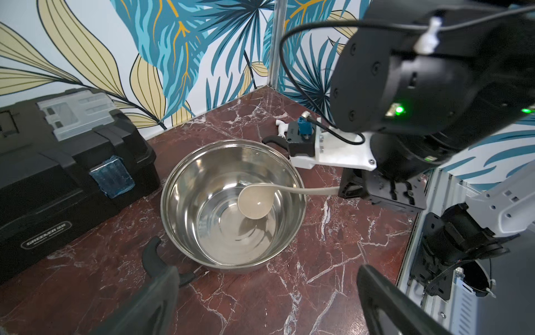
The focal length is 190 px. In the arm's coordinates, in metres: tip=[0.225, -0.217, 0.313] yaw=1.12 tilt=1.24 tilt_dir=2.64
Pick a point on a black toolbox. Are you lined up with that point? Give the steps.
Black toolbox: at (69, 182)
Going straight down, the gripper lands at: (243, 332)
Error right in the picture ~ -0.301 m
Error up in the picture ~ 0.165 m
Picture right, in the arm's axes = (cos(yaw), sin(yaw)) = (cos(1.12), sin(1.12)) = (0.436, 0.900)
Picture up, in the arm's axes = (-sin(yaw), cos(yaw)) = (-0.900, 0.436)
Move = error right * picture right + error up * picture up = -0.301 * (0.436, 0.900) + 0.165 * (-0.900, 0.436) = (-0.280, -0.199) m
Goal = tip + move = (0.225, -0.217) + (-0.280, -0.199) = (-0.055, -0.416) m
Distance to move = sqrt((-0.280)**2 + (-0.199)**2) = 0.344 m
Lined up (within 0.02 m)? 0.344 >= 0.02, so no
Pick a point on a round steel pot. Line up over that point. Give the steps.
Round steel pot: at (229, 242)
Going straight down, the gripper lands at: (243, 332)
Error right in the picture ~ -0.042 m
Error up in the picture ~ 0.140 m
Picture right, in the arm's axes = (cos(yaw), sin(yaw)) = (cos(1.12), sin(1.12)) = (0.436, 0.900)
Picture up, in the arm's axes = (-sin(yaw), cos(yaw)) = (-0.900, 0.436)
Move = error right * picture right + error up * picture up = -0.042 * (0.436, 0.900) + 0.140 * (-0.900, 0.436) = (-0.144, 0.023) m
Goal = tip + move = (0.225, -0.217) + (-0.144, 0.023) = (0.081, -0.194) m
Distance to move = sqrt((-0.144)**2 + 0.023**2) = 0.146 m
Lined up already (within 0.02 m)? 0.146 >= 0.02, so no
